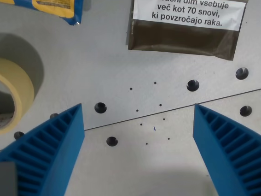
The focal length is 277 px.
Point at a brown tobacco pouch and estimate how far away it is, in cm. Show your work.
Position in the image: (187, 25)
Edges: (130, 15), (240, 26)
Span in the image = sqrt((240 - 130)^2 + (26 - 15)^2) = 111 px
Actual span ≈ 14.4 cm
Distance = focal length * actual span / span in the image = 277 * 14.4 / 111 = 35.9 cm
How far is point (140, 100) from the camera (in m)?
0.412
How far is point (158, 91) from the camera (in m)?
0.407
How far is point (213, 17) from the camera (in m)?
0.360
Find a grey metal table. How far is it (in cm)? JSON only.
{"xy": [143, 177], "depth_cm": 47.2}
